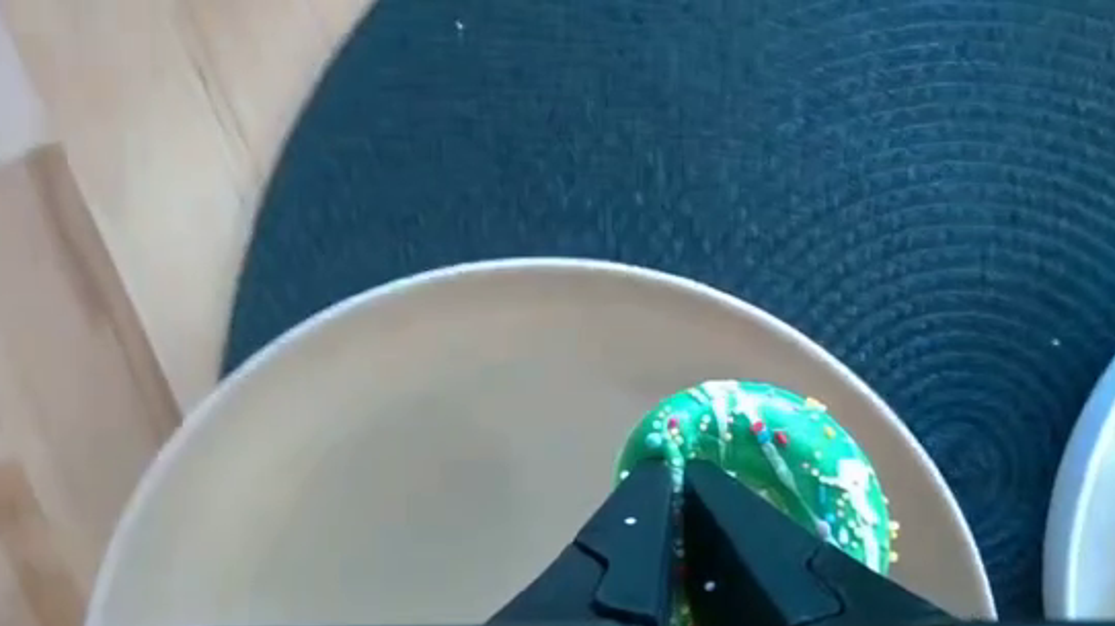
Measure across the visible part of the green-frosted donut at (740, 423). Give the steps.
Real span ≈ 3.9 cm
Edge pixels: (649, 413), (886, 501)
Span in the image = sqrt((886 - 649)^2 + (501 - 413)^2) = 253 px
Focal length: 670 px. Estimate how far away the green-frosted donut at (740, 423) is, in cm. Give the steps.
Depth = focal length * real span / span in the image = 670 * 3.9 / 253 = 10.3 cm
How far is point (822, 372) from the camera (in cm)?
14.7
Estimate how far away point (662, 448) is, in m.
0.105
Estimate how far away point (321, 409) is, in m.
0.145
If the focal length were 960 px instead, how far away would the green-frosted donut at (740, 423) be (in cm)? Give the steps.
Depth = focal length * real span / span in the image = 960 * 3.9 / 253 = 14.8 cm
